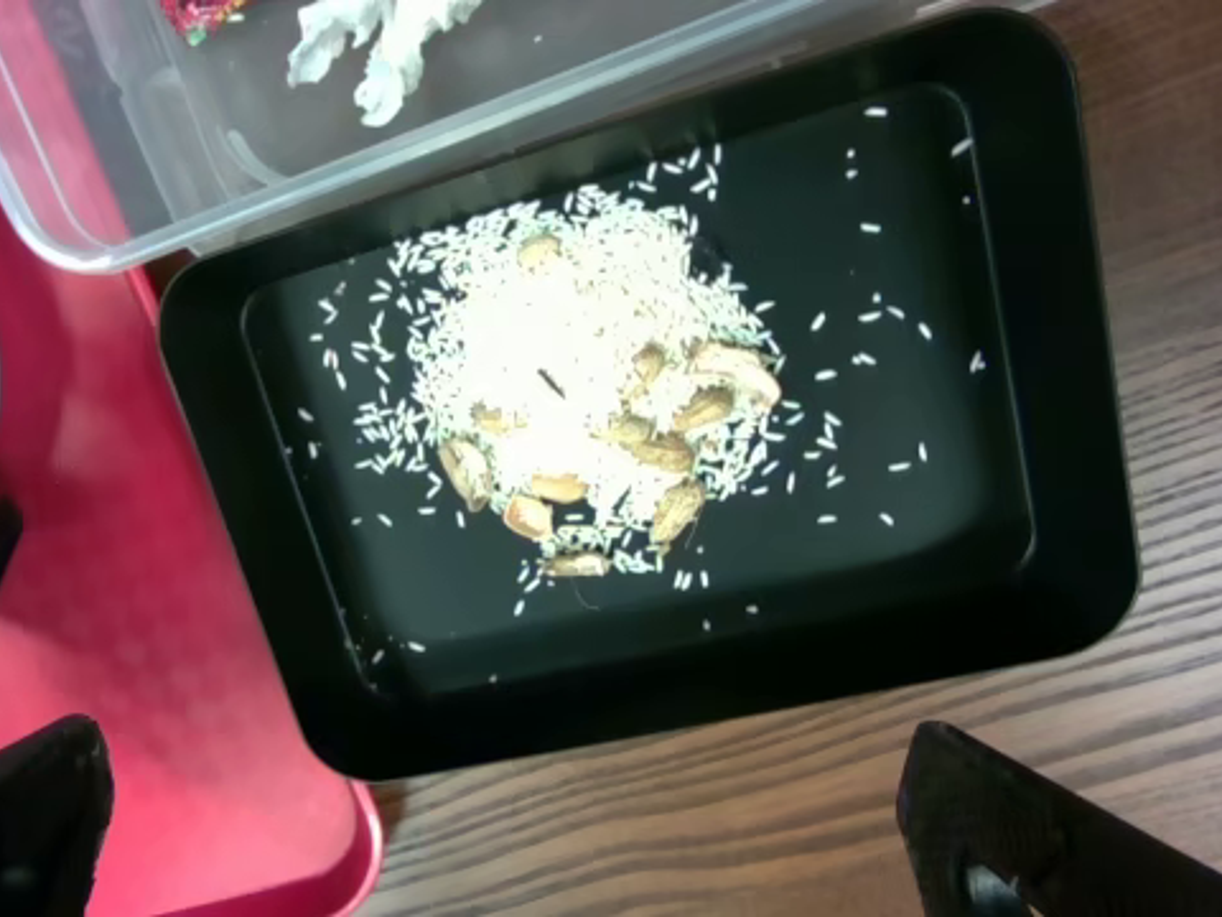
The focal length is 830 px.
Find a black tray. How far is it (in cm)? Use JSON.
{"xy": [854, 607], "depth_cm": 28.8}
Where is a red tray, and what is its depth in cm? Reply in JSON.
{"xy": [123, 640], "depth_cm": 33.1}
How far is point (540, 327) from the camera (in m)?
0.28
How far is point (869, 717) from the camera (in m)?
0.30
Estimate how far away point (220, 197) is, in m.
0.28
